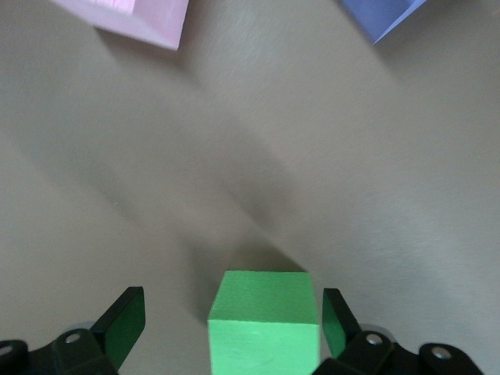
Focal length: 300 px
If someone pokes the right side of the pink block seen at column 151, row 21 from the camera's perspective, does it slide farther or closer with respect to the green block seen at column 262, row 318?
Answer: farther
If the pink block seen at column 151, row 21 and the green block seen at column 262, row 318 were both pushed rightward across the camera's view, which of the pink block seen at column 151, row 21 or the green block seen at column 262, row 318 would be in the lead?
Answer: the green block
